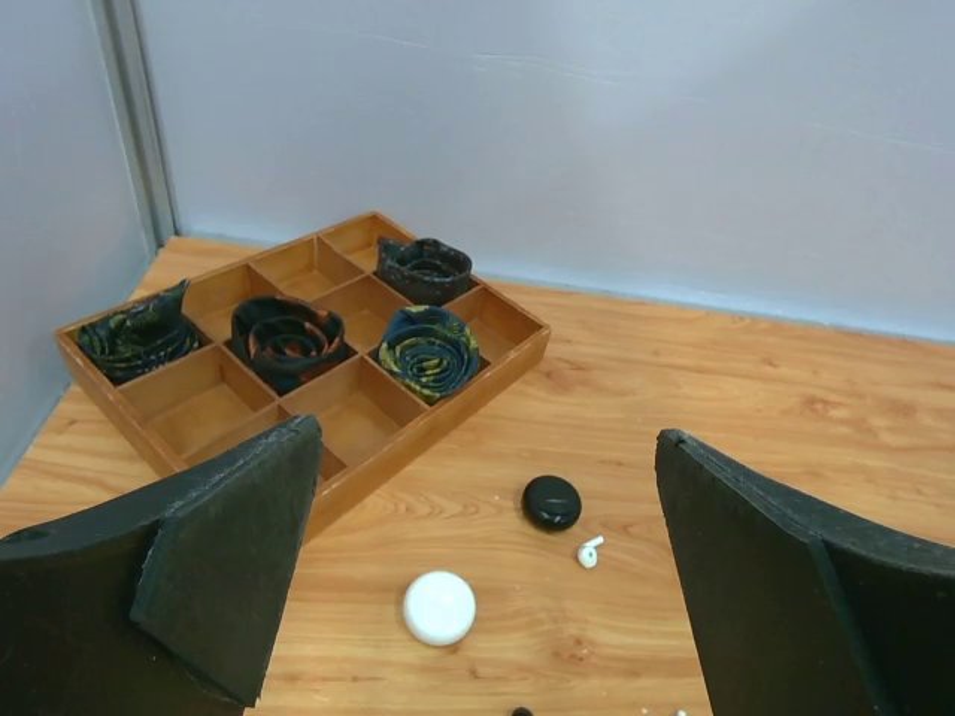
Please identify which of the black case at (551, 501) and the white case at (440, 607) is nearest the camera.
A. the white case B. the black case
A
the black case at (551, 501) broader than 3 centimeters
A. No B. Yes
B
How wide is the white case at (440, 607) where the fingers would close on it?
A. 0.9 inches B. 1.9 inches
B
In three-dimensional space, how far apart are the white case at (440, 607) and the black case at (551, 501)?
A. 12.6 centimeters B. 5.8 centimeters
A
